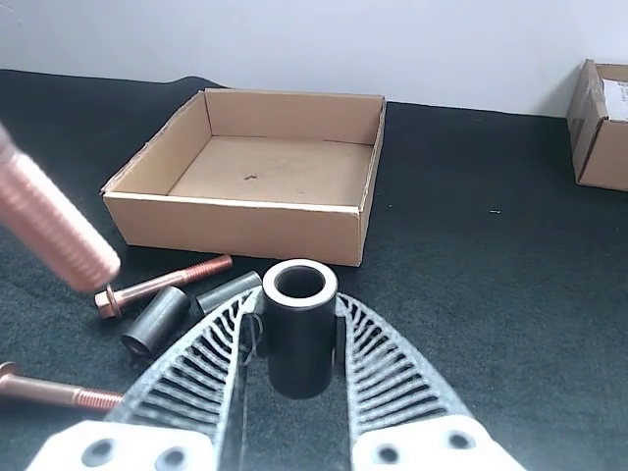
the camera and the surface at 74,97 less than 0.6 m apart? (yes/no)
yes
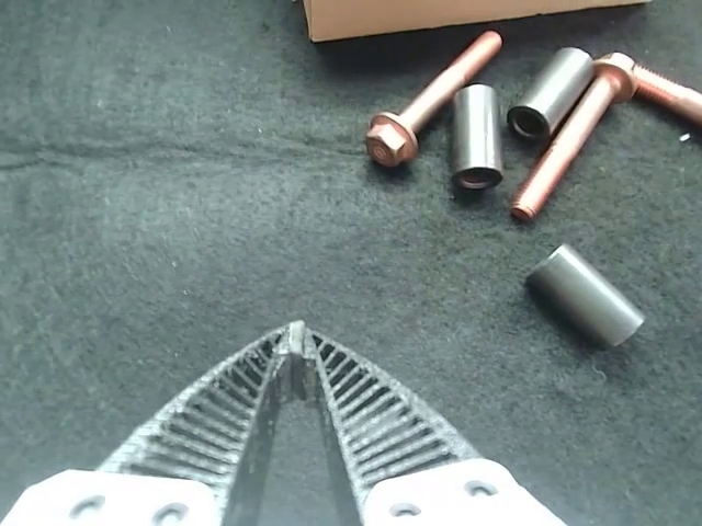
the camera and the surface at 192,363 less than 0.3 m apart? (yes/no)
yes
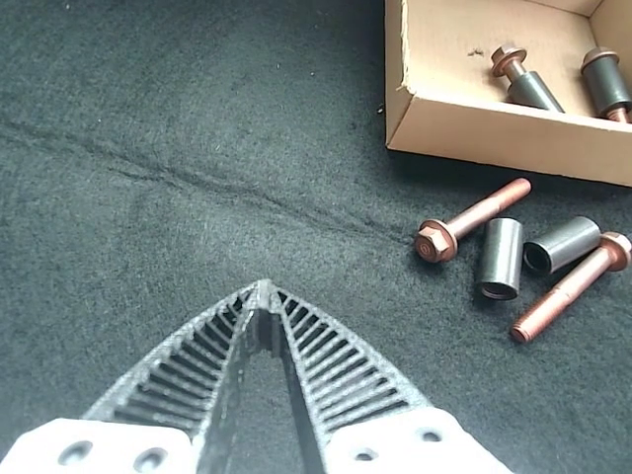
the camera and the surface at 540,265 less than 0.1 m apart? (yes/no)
no
